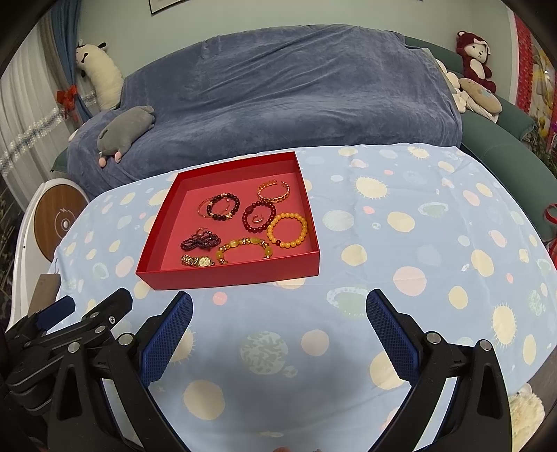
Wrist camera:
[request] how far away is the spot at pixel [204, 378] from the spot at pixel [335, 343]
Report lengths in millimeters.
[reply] 151
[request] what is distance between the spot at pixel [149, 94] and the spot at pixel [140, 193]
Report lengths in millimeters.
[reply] 1195
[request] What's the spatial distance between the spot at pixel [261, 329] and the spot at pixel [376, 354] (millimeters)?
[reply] 131
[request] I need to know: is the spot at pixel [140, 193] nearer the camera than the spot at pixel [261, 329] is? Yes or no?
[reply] no
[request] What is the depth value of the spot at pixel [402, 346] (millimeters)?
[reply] 66
